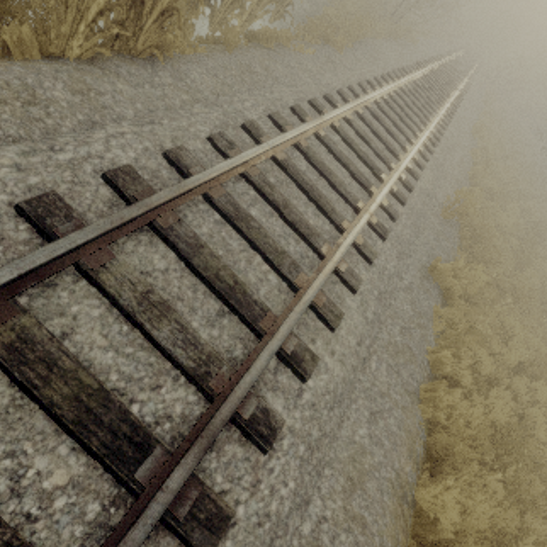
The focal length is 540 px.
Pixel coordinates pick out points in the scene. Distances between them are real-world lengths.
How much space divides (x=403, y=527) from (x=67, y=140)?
468cm

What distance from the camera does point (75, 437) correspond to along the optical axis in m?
3.03

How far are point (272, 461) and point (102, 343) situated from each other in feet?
4.91

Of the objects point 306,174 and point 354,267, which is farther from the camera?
point 306,174

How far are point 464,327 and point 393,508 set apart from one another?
3933 millimetres

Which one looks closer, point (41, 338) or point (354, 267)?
point (41, 338)

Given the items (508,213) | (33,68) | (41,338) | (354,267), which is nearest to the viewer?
(41,338)

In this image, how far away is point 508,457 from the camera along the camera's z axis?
7.38 meters

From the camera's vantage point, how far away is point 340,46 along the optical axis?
14784 millimetres

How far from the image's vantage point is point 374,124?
11.9 m

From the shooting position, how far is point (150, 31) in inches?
281

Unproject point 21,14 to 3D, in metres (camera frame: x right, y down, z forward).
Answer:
(-2.49, -2.53, 5.72)

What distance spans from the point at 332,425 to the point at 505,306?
8.22m

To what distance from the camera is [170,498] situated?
293 cm

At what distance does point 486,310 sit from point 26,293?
31.5ft

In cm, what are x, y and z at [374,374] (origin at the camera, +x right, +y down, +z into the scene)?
(114, 115, 598)

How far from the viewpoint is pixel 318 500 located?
4.20 m

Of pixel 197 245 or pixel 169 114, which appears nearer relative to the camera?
pixel 197 245

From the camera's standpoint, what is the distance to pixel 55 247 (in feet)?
11.7

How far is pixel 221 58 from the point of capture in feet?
29.0

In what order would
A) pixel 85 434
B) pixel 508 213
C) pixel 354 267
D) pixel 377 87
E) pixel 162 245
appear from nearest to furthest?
pixel 85 434
pixel 162 245
pixel 354 267
pixel 377 87
pixel 508 213

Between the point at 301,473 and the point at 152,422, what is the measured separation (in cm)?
134

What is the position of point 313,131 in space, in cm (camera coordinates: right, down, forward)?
(65, -220, 887)
